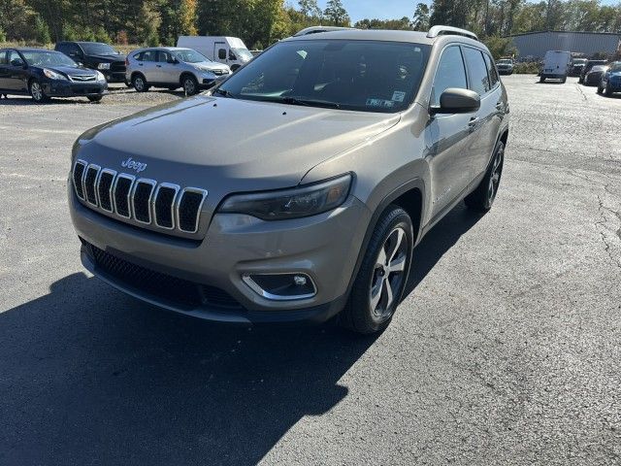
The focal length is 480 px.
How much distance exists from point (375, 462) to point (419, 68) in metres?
2.62

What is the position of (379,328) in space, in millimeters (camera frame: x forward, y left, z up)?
(3104, -447, -616)

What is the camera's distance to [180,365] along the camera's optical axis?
280 centimetres

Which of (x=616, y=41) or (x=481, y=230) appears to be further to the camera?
(x=616, y=41)

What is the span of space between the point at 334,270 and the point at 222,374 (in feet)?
3.05

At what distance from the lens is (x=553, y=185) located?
7.02 m

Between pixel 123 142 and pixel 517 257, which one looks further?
pixel 517 257

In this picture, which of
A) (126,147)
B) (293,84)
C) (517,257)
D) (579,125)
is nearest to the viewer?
(126,147)

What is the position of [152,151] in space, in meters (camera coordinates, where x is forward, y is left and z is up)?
(2.53, 0.83, 0.43)

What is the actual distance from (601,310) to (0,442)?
386cm

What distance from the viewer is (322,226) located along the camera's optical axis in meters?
2.31

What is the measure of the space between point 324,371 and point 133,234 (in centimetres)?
131

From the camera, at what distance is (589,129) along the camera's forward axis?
12.8 m

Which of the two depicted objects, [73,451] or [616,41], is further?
[616,41]

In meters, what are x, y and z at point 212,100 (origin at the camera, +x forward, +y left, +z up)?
(3.58, 0.73, 0.98)

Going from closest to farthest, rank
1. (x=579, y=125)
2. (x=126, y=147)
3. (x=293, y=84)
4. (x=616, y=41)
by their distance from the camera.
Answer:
(x=126, y=147)
(x=293, y=84)
(x=579, y=125)
(x=616, y=41)

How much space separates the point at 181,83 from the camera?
18062 mm

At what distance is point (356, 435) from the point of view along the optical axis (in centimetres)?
235

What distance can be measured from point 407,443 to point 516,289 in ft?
6.66

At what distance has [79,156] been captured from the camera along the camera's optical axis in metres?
2.84

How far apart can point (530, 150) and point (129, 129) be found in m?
8.71

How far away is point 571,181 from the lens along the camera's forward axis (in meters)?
7.32

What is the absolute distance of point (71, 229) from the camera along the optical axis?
470 cm
